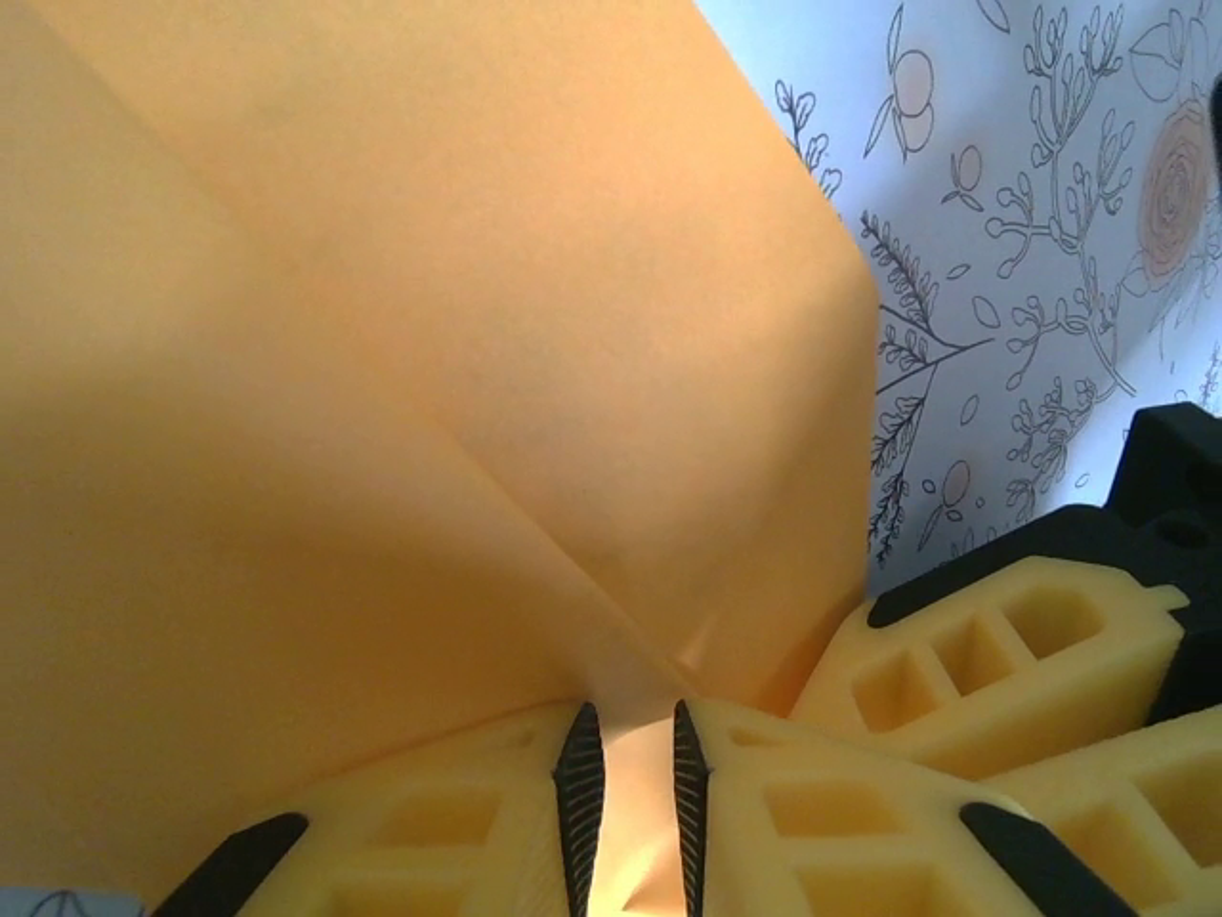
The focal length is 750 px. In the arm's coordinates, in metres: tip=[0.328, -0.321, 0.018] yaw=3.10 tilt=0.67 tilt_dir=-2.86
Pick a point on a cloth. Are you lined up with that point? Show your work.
Cloth: pixel (1032, 211)
Spot straight below the gripper: (621, 724)
Error right in the picture: about 0.093 m
Error up in the picture: about 0.065 m
Picture right, in the arm's axes = (cos(yaw), sin(yaw)) = (cos(3.10), sin(3.10)) = (-0.999, 0.042)
Picture up, in the arm's axes = (-sin(yaw), cos(yaw)) = (-0.042, -0.999)
Move = error right * picture right + error up * picture up = 0.093 * (-0.999, 0.042) + 0.065 * (-0.042, -0.999) = (-0.096, -0.061) m
Goal = tip + move = (0.328, -0.321) + (-0.096, -0.061) = (0.232, -0.382) m
Distance to move = sqrt((-0.096)^2 + (-0.061)^2) = 0.114 m
Lined up (within 0.02 m)? 0.114 >= 0.02, so no
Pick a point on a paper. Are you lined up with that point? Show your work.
Paper: pixel (421, 383)
Spot straight below the gripper: (621, 724)
Error right in the picture: about -0.023 m
Error up in the picture: about 0.046 m
Picture right, in the arm's axes = (cos(yaw), sin(yaw)) = (cos(3.10), sin(3.10)) = (-0.999, 0.042)
Picture up, in the arm's axes = (-sin(yaw), cos(yaw)) = (-0.042, -0.999)
Move = error right * picture right + error up * picture up = -0.023 * (-0.999, 0.042) + 0.046 * (-0.042, -0.999) = (0.021, -0.047) m
Goal = tip + move = (0.328, -0.321) + (0.021, -0.047) = (0.349, -0.368) m
Distance to move = sqrt(0.021^2 + (-0.047)^2) = 0.051 m
Lined up (within 0.02 m)? 0.051 >= 0.02, so no
